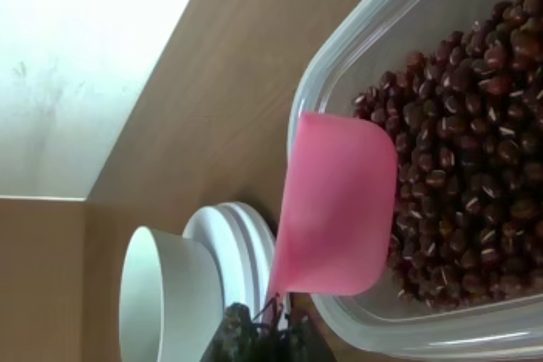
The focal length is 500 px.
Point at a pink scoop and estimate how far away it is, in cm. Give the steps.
Location: (339, 189)
Opposite edges: (324, 293), (351, 119)
Apparent span = sqrt((351 - 324)**2 + (293 - 119)**2) = 176 px
Actual span ~ 4.0 cm
Depth = focal length * actual span / apparent span = 500 * 4.0 / 176 = 11.4 cm
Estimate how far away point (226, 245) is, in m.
0.35
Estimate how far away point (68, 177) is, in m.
1.06
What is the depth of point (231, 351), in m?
0.07
